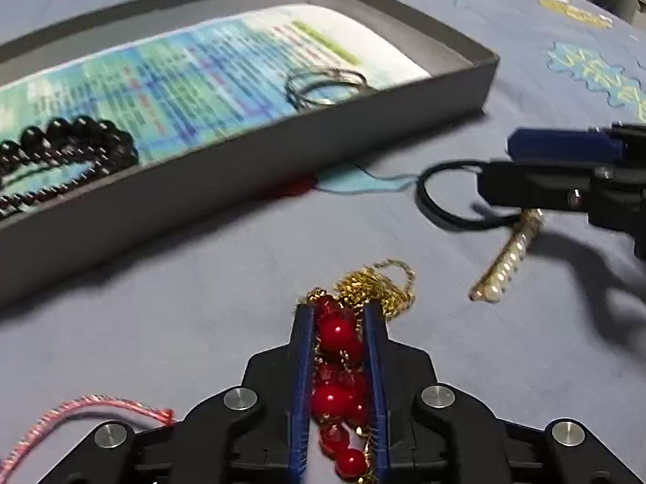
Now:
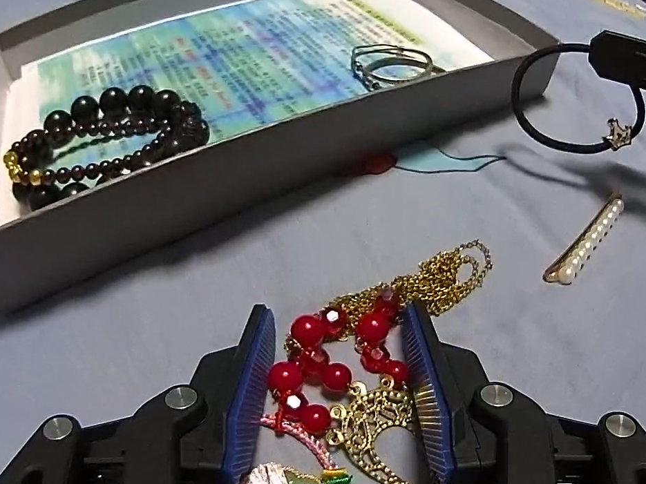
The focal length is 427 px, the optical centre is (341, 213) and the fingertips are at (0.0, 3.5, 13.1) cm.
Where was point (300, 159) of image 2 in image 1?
[223, 182]
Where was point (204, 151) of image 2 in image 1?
[131, 177]
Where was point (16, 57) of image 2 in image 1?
out of view
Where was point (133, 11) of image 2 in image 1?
[86, 39]
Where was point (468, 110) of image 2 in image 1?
[397, 129]
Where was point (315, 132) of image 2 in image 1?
[238, 156]
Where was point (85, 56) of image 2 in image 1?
[39, 86]
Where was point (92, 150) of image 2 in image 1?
[37, 177]
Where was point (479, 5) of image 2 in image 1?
[420, 23]
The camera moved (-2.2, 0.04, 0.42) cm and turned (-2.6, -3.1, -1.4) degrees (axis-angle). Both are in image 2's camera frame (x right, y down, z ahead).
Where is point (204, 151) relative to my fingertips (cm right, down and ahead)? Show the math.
Same point in image 1: (131, 177)
Lens distortion: too large to triangulate
Depth by eye ~ 11.7 cm
Right of the camera ~ -3.9 cm
Down from the camera ~ -1.8 cm
Offset = (right, down, depth) - fingertips = (-3.9, -1.8, 11.7) - (0.0, 3.5, 13.1) = (-3.9, -5.3, -1.4) cm
Would closing now pinch that exact spot? no
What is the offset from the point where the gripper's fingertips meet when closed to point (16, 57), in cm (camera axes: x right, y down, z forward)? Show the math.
Same point in image 1: out of view, so can't triangulate
Depth by eye ~ 19.9 cm
Right of the camera ~ -20.6 cm
Down from the camera ~ -9.9 cm
Offset = (right, down, depth) - fingertips = (-20.6, -9.9, 19.9) - (0.0, 3.5, 13.1) = (-20.6, -13.4, 6.8) cm
Would closing now pinch that exact spot? no
